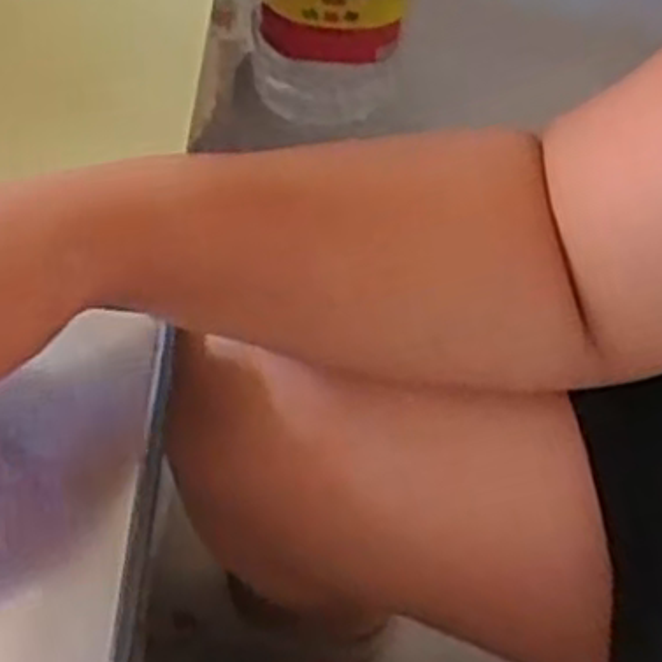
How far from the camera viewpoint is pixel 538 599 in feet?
1.53

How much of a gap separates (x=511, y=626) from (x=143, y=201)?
25.9cm

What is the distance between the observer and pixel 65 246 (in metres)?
0.31

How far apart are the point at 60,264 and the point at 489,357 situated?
0.17 metres

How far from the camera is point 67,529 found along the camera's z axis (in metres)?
0.46

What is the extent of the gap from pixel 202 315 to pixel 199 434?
97 mm

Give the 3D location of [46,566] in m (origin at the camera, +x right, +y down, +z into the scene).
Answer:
(-0.118, 0.097, 0.457)

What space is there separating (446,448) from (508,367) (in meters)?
0.04

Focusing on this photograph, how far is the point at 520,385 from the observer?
42.8 cm

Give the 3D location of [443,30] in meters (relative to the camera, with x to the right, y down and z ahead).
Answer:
(0.146, -0.391, 1.414)

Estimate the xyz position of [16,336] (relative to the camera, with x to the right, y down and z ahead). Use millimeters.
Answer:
(-90, 2, 307)

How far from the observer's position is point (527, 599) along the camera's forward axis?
1.536ft

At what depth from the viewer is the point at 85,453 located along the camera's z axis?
17.97 inches

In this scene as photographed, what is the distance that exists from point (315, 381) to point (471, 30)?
1.09 metres

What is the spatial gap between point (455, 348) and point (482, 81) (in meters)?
1.10

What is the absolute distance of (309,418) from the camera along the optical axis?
1.394 feet

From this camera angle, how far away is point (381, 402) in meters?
0.42

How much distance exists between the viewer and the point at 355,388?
422mm
